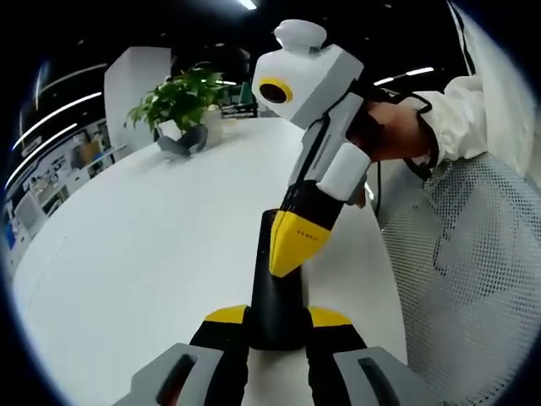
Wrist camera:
range to the white table at (x=144, y=254): 6 in.
which farther pixel (x=225, y=123) vs the remote control at (x=275, y=296): Pixel (x=225, y=123).
3D dist the remote control at (x=275, y=296) to the white table at (x=144, y=254): 7 in.
pixel (x=348, y=103) camera depth: 3 in.
pixel (x=196, y=191) or pixel (x=216, y=292) in front: Pixel (x=216, y=292).
pixel (x=336, y=153) camera range: 3 in.
pixel (x=220, y=178) depth from viewpoint: 13 in.
pixel (x=215, y=94) distance from lens: 18 in.
